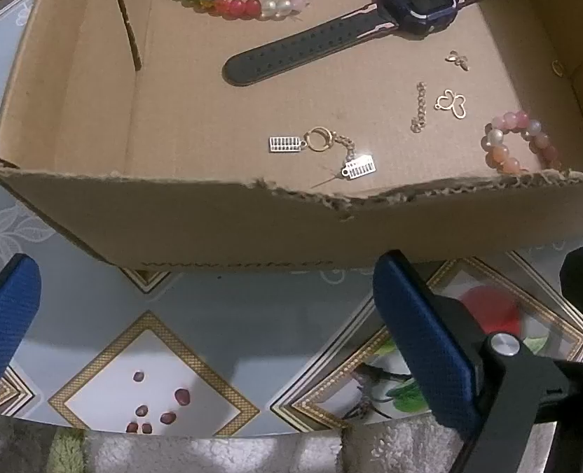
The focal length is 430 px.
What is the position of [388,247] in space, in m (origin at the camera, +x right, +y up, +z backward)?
(0.035, -0.005, -0.153)

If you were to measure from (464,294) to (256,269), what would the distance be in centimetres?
10.4

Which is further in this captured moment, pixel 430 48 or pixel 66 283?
pixel 430 48

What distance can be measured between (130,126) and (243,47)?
0.254ft

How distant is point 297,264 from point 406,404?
0.297 ft

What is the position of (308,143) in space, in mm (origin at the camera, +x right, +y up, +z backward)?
(9, 46, -211)

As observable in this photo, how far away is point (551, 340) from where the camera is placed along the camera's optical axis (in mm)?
203

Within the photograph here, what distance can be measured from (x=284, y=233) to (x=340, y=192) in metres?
0.093

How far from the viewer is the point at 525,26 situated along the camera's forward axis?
0.838 feet

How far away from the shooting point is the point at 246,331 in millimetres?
186

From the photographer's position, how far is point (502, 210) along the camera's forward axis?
115mm

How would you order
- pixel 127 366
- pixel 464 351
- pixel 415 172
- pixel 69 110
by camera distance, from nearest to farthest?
pixel 464 351 < pixel 69 110 < pixel 127 366 < pixel 415 172

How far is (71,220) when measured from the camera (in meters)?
0.107

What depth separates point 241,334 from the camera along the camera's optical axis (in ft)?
0.608

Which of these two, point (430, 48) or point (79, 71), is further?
point (430, 48)

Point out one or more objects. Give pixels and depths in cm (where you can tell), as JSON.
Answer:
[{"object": "small ring", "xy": [558, 68]}, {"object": "short chain", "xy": [420, 117]}, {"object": "dark smartwatch", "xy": [374, 25], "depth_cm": 22.9}, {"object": "open cardboard box", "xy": [276, 214], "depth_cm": 10.2}, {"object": "gold keyring charm", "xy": [321, 147]}, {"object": "pink bead bracelet", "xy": [521, 140]}]

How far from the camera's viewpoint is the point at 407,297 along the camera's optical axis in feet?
0.327

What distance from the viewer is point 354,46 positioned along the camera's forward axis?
0.752ft
